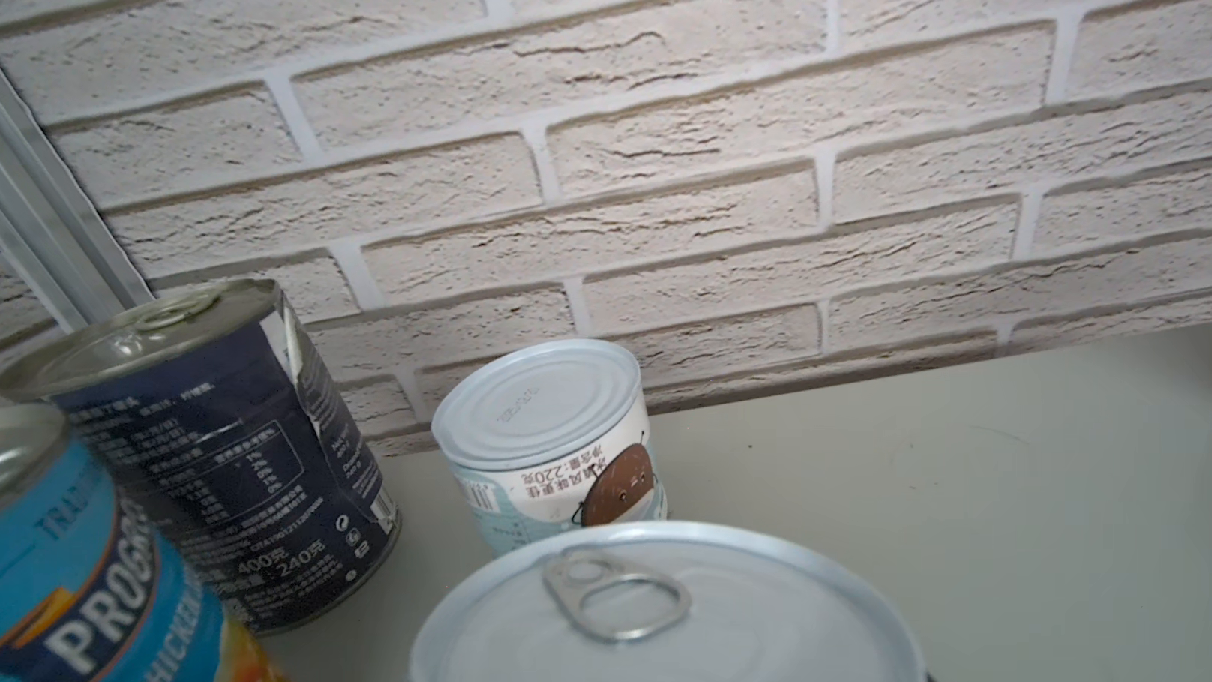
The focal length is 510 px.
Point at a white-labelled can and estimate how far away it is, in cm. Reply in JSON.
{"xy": [540, 439], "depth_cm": 16.4}
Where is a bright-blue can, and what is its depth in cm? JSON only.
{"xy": [79, 641], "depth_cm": 9.2}
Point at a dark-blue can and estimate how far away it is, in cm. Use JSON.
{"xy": [217, 446], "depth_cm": 16.2}
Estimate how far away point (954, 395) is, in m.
0.24
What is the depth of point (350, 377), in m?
0.39
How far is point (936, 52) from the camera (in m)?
0.29
